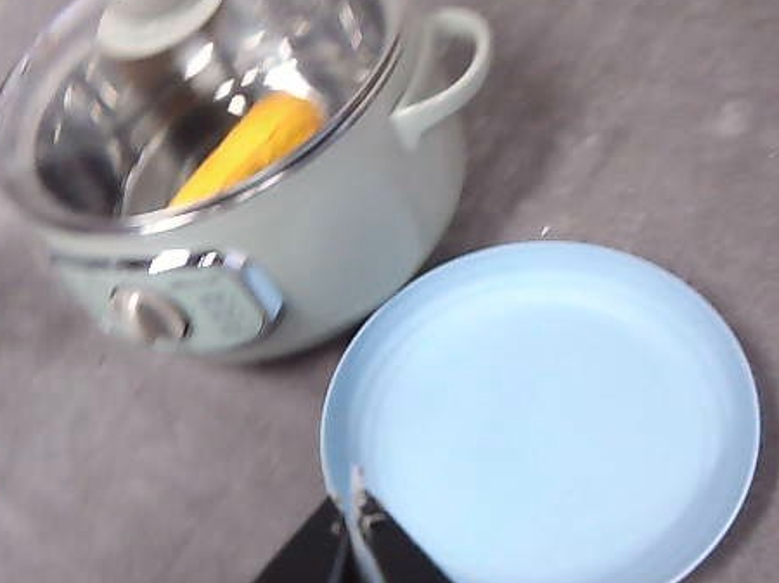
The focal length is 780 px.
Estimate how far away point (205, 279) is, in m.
0.36
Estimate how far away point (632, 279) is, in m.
0.39
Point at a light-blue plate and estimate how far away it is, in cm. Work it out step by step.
Position in the image: (542, 407)
Endpoints: (390, 301), (717, 543)
Size in pixels = √((717 - 390)² + (543 - 301)²) = 407 px
Physical size ≈ 19.6 cm
Distance = focal length × physical size / size in pixels = 780 × 19.6 / 407 = 37.6 cm
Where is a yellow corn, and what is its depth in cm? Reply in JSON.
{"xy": [281, 121], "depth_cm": 44.5}
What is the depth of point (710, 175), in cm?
43.1
